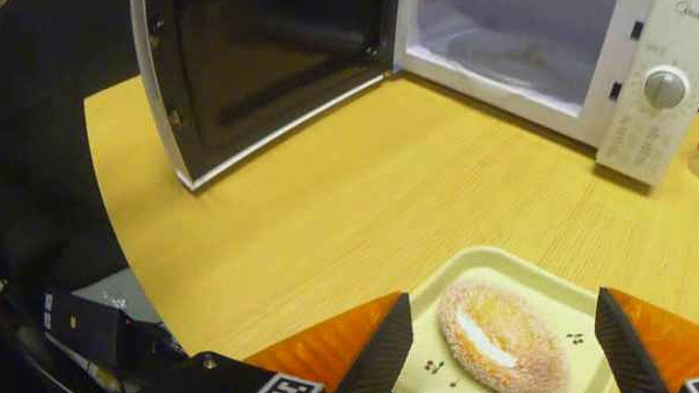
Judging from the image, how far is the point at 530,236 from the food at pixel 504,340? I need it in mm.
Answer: It comes to 132 millimeters.
